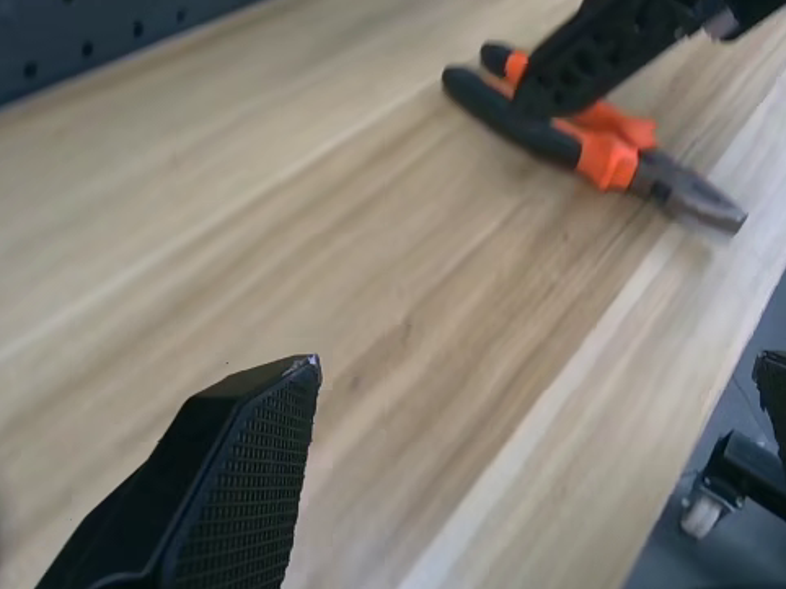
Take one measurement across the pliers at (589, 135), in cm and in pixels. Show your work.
Actual size ≈ 15.0 cm
Edge pixels: (460, 67), (744, 218)
Apparent size = √((744 - 460)² + (218 - 67)²) = 322 px
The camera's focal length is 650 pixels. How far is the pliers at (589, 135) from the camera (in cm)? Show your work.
Distance = focal length × actual size / apparent size = 650 × 15.0 / 322 = 30.3 cm
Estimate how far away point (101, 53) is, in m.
0.276
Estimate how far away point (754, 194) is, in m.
0.318
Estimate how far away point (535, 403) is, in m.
0.224
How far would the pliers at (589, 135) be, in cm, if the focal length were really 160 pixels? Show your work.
Distance = focal length × actual size / apparent size = 160 × 15.0 / 322 = 7.5 cm
